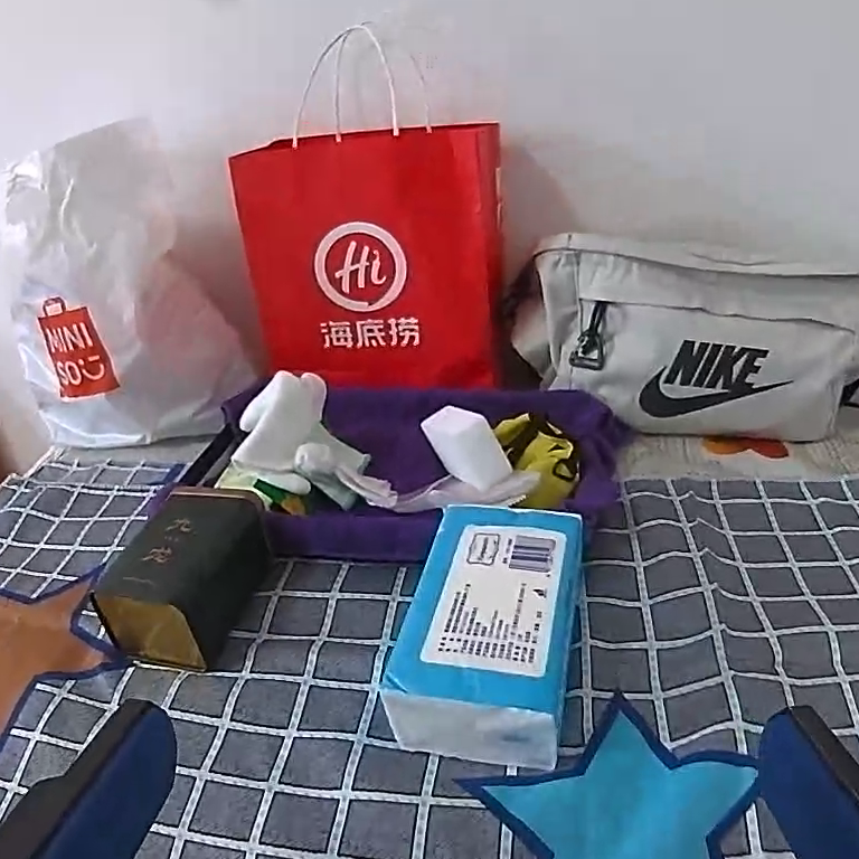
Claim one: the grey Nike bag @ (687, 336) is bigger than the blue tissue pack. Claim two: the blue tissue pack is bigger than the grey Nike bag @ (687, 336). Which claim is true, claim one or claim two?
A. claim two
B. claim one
B.
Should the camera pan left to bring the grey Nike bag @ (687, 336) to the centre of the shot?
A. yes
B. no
B.
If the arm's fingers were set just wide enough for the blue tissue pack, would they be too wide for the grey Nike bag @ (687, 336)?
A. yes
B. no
B.
